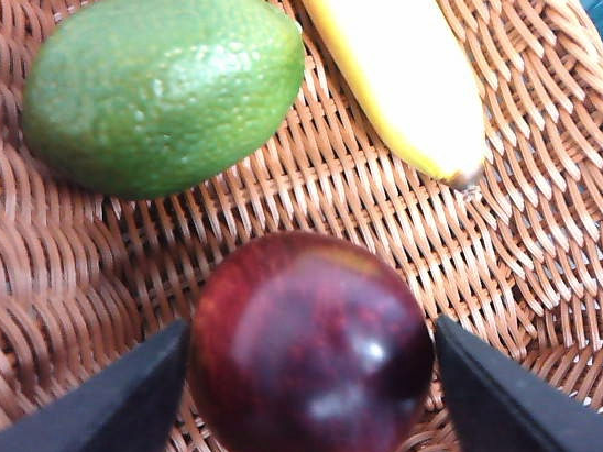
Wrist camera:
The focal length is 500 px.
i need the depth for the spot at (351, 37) 16.4 cm
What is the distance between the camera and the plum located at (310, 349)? 10.9 cm
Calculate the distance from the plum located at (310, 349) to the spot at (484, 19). 13.4 cm
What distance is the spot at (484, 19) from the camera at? 17.4 cm
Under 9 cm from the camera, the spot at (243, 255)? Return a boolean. false
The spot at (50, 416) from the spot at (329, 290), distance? 5.9 cm
